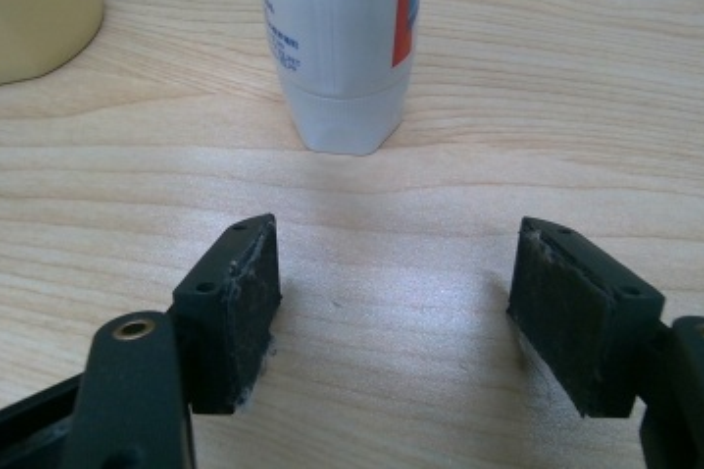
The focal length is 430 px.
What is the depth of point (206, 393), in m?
0.069
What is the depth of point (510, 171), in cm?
12.8
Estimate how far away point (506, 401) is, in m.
0.097
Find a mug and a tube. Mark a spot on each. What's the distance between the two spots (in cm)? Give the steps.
Mug: pixel (16, 38), depth ≈ 13.1 cm
Tube: pixel (344, 67), depth ≈ 9.9 cm
Difference in the image plane ≈ 10.5 cm
Depth difference = 13.1 - 9.9 = 3.2 cm
Distance = sqrt(difference in the image plane^2 + depth difference^2) = sqrt(10.5^2 + 3.2^2) = 11.0 cm
